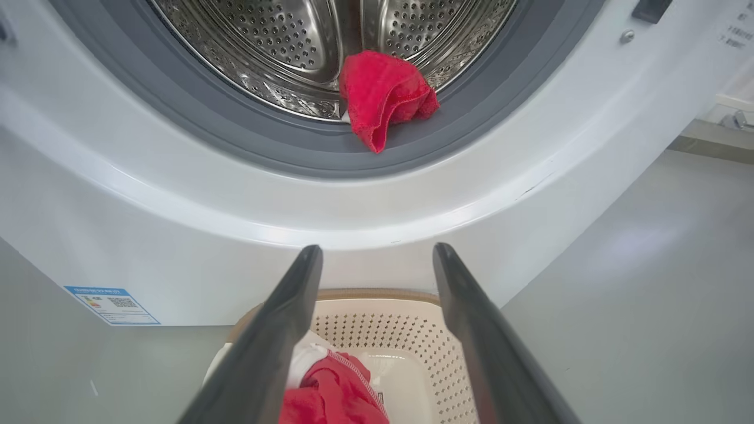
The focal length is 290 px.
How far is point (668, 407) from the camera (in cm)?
42.0
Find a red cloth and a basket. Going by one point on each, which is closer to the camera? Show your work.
Red cloth: at (391, 98), depth ≈ 22.3 cm
Basket: at (380, 324), depth ≈ 38.4 cm
Compare the depths: 22.3 < 38.4
Closer: red cloth
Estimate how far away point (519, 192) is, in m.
0.259
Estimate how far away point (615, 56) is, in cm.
18.7
